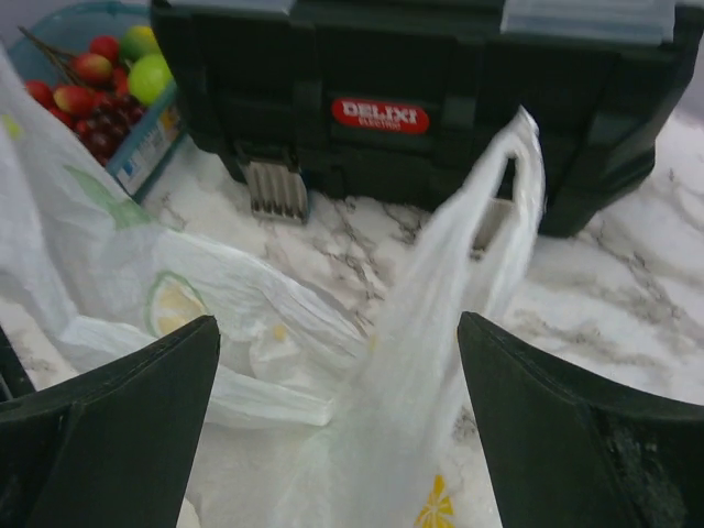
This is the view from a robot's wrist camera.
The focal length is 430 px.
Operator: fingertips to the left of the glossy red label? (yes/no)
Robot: yes
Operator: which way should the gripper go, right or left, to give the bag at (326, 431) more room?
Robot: right
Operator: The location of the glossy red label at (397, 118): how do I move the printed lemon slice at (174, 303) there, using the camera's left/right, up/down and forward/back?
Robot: right by 14.9 centimeters, up by 14.1 centimeters, forward by 6.7 centimeters
